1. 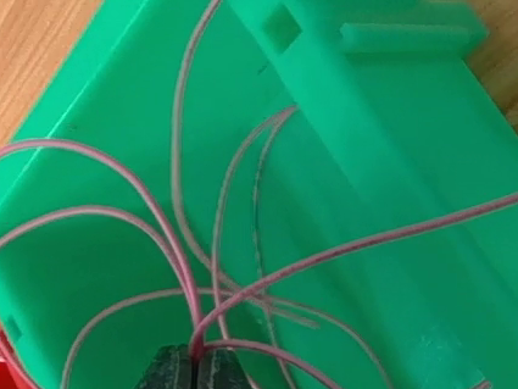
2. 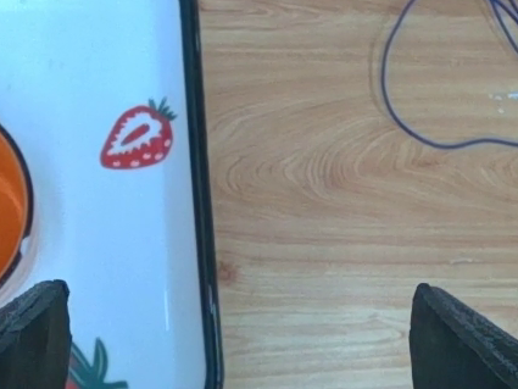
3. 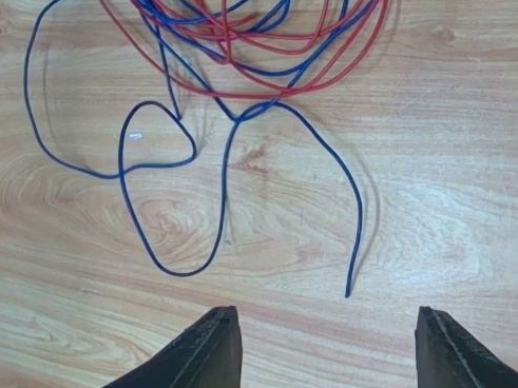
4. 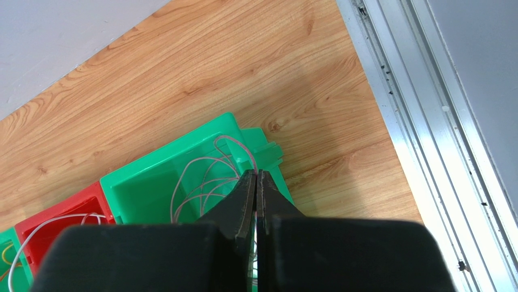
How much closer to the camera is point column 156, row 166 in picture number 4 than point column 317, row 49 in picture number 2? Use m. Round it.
0.25 m
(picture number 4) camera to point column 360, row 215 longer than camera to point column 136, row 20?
No
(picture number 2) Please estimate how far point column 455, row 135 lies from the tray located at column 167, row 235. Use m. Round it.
~0.17 m
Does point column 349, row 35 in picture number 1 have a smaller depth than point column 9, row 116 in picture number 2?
Yes
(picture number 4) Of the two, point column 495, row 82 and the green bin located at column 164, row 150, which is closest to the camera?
The green bin located at column 164, row 150
